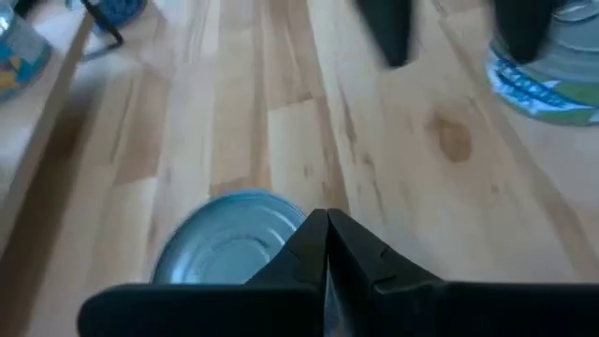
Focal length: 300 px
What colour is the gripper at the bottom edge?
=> The gripper at the bottom edge is black.
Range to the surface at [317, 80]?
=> about 220 millimeters
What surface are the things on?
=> They are on a light wooden surface with visible grain.
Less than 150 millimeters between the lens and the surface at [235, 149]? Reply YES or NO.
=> NO
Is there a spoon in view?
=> No, there is no spoon in view.
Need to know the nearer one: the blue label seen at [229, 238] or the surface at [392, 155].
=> the blue label seen at [229, 238]
